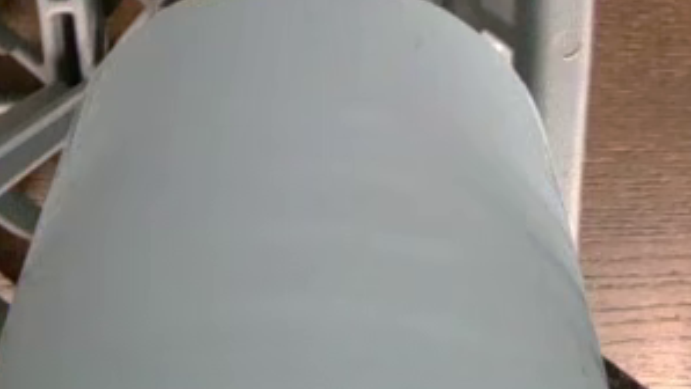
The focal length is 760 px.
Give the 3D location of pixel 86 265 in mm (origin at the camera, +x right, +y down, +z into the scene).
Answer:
(-22, 6, 64)

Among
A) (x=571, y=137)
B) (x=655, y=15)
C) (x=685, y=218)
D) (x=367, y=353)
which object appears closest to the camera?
(x=367, y=353)

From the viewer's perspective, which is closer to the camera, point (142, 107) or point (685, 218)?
point (142, 107)

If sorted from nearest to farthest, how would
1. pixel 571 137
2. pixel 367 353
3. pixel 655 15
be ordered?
pixel 367 353
pixel 571 137
pixel 655 15

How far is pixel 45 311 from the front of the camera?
6.4 cm

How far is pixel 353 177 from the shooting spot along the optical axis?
0.065m

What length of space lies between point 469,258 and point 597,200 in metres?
0.178

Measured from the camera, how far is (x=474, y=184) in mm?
69

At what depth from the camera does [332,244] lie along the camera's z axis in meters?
0.061

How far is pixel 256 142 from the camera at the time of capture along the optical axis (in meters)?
0.066

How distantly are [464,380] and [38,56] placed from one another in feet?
0.587

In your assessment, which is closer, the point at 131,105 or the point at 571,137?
the point at 131,105

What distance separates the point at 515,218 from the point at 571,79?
50 millimetres

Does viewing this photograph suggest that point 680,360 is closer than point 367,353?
No

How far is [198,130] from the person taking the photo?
0.220ft

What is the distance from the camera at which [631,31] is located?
0.699 feet

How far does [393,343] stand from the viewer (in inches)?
2.30

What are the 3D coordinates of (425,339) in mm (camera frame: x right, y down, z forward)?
(6, 11, 60)

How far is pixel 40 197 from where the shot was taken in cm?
22.1

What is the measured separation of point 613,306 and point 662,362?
0.086ft

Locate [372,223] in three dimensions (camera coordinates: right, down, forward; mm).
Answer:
(2, 2, 63)

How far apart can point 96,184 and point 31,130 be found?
133mm

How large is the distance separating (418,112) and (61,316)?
3.6 cm
